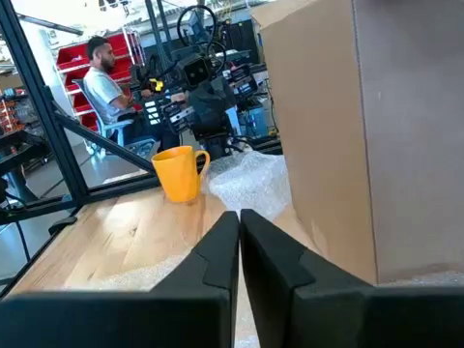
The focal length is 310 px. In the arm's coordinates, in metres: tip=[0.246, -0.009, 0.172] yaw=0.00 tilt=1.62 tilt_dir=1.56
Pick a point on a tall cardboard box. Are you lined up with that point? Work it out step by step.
Tall cardboard box: at (394, 72)
Where the gripper would land if lowered vertically: below the picture
Gap right in the picture ≈ 0.104 m
Gap up in the picture ≈ 0.086 m
Picture right, in the arm's axes = (cos(yaw), sin(yaw)) = (cos(0.00), sin(0.00)) = (1.000, 0.000)
Picture up, in the arm's axes = (-sin(yaw), cos(yaw)) = (0.000, 1.000)
Move = gap right × picture right + gap up × picture up = 0.104 × (1.000, 0.000) + 0.086 × (0.000, 1.000) = (0.104, 0.086) m
Goal = tip + move = (0.246, -0.009) + (0.104, 0.086) = (0.350, 0.077) m
Distance to move = √(0.104² + 0.086²) = 0.135 m
Lined up (within 0.02 m)? 0.135 ≥ 0.02, so no
